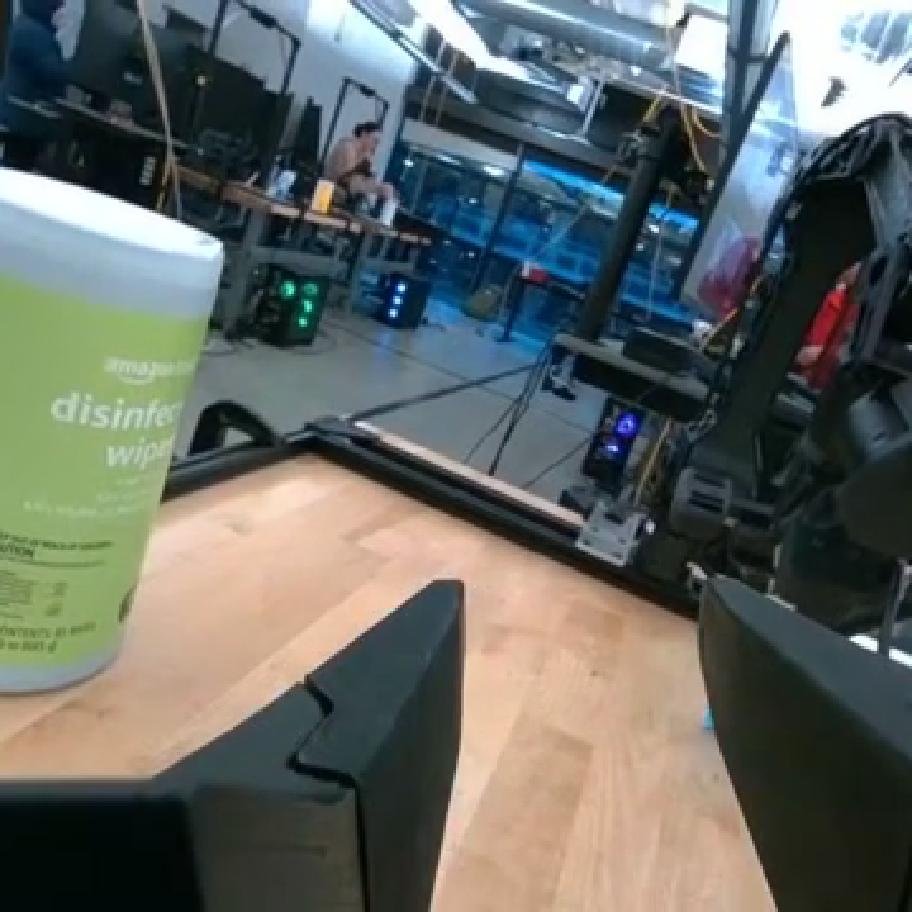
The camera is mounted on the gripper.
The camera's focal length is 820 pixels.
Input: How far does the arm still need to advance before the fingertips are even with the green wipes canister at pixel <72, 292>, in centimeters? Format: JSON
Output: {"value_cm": 22}
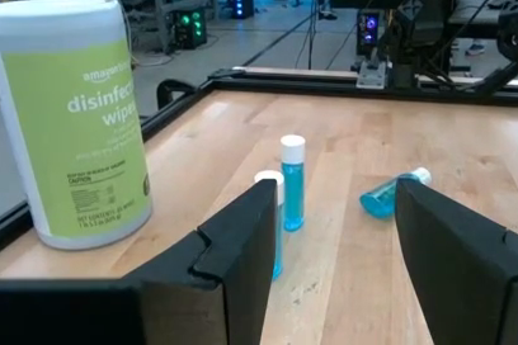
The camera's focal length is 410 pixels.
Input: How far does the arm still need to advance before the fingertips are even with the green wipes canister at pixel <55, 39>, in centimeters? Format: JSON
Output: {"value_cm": 22}
